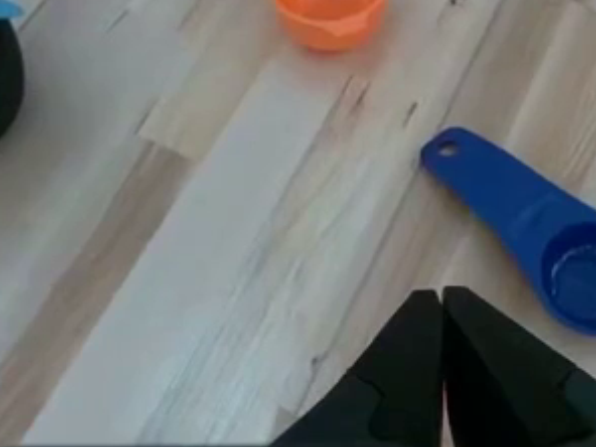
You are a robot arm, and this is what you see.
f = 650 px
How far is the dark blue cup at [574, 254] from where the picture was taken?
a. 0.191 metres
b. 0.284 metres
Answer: b
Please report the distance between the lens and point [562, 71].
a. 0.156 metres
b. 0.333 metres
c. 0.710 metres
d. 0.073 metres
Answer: b
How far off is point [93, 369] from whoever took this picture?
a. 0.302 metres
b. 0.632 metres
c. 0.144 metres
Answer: a
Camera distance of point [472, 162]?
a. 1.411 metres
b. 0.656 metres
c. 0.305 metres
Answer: c
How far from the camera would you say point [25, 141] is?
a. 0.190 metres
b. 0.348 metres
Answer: b
